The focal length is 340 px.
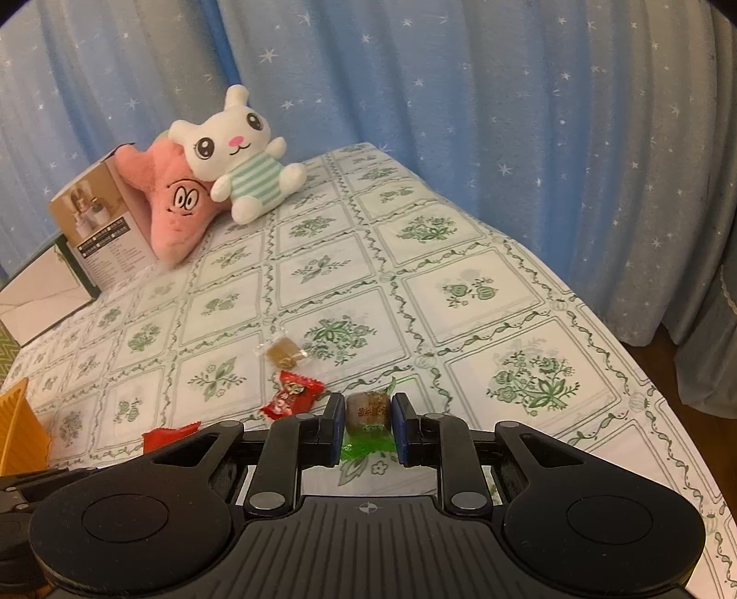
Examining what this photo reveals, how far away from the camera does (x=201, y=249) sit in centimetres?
42.2

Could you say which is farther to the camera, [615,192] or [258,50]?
[615,192]

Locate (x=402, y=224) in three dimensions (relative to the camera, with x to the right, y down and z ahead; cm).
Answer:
(3.4, -9.2, 32.5)

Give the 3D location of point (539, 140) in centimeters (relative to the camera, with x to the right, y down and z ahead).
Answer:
(35.0, -36.4, 57.2)

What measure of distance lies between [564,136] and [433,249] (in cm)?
59.0

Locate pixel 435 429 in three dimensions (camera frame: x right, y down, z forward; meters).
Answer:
(0.020, 0.032, 0.095)

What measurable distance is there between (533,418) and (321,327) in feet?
0.531

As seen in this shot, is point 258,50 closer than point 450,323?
No

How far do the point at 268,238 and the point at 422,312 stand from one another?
227 mm

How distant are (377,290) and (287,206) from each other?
9.56 inches

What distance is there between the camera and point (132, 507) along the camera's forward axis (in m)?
0.046

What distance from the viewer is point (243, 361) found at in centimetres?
25.3

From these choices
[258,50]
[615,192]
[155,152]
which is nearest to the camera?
[155,152]

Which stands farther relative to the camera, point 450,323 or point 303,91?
point 303,91

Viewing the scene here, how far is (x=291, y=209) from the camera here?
1.403 feet

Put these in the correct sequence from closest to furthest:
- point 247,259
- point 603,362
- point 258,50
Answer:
point 603,362
point 247,259
point 258,50

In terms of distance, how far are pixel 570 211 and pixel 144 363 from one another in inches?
36.00

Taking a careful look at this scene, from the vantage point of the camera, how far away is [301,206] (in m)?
0.426

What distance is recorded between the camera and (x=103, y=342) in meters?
0.334

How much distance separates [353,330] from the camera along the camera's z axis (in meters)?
0.248

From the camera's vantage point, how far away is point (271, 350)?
0.786 ft

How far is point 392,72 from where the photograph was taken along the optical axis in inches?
20.99

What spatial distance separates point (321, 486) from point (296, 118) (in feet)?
1.933
